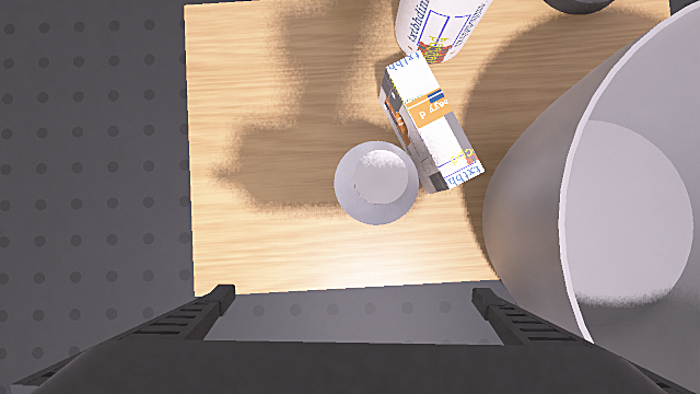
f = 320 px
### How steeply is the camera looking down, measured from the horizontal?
87°

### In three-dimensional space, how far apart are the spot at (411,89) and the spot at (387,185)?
91 millimeters

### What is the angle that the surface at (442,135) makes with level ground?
0°

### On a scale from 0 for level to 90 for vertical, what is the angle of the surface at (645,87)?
79°

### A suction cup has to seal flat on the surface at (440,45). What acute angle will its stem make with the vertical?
90°

